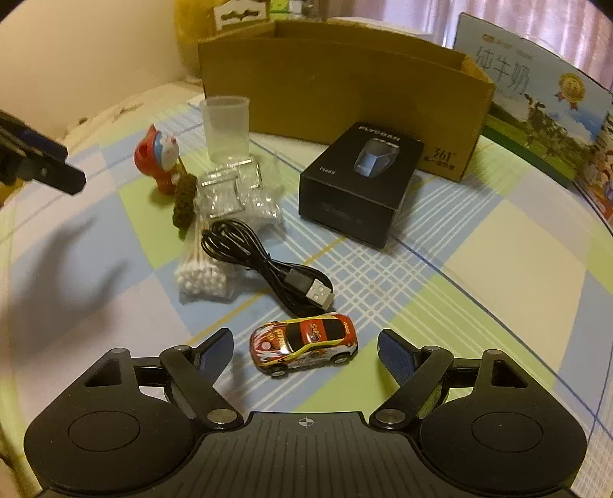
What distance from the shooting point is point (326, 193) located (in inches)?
8.53

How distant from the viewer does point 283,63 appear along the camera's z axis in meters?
0.251

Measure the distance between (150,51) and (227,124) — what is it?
1543 millimetres

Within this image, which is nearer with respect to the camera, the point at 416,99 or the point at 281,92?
the point at 416,99

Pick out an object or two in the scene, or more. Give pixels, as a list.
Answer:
- black USB cable (268, 259)

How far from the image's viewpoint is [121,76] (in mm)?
1083

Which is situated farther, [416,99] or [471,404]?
[416,99]

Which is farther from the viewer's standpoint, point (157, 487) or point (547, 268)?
point (547, 268)

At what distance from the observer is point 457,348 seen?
0.180 m

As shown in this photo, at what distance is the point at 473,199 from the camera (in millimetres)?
277

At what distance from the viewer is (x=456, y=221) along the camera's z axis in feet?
0.840

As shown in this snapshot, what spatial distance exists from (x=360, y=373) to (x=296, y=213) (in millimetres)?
149

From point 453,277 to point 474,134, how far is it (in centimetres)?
15.7

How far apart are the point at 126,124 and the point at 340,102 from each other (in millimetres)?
1210

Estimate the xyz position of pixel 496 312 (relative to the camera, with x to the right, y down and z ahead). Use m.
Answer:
(0.159, 0.039, 0.196)

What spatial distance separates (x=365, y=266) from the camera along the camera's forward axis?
0.731 feet

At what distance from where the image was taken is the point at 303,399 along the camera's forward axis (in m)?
0.163

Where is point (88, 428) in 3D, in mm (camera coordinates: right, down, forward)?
(-48, 36, 42)
